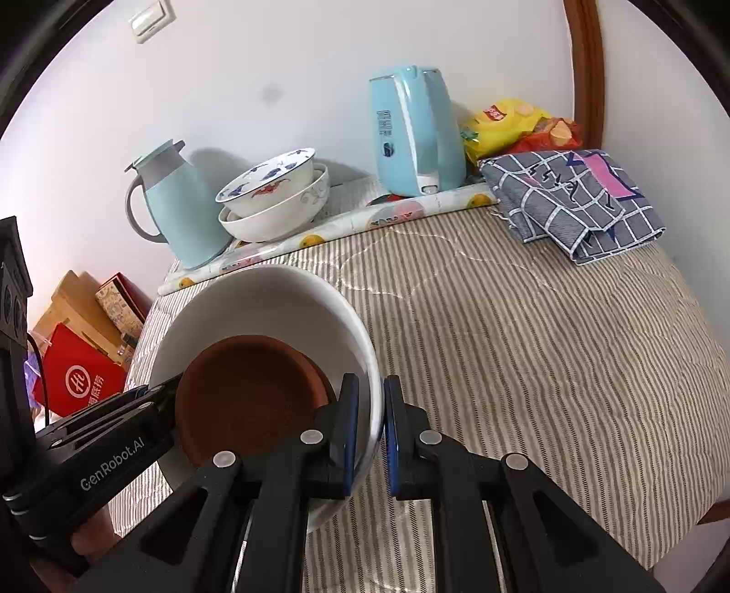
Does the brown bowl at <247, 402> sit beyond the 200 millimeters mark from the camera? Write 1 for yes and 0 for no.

0

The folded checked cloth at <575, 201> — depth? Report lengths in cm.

The camera is separated from the folded checked cloth at <575, 201> by 28 centimeters.

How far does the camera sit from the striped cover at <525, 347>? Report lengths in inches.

Seen from the camera, the striped cover at <525, 347> lies at a depth of 9 inches.

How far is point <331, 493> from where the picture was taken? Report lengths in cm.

The estimated depth of point <331, 493> from the camera is 6 centimeters.

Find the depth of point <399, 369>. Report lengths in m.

Relative to the camera, point <399, 369> sits at a depth of 0.25 meters.

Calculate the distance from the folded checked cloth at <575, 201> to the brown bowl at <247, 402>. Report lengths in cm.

The estimated distance from the brown bowl at <247, 402> to the folded checked cloth at <575, 201> is 42 centimeters.

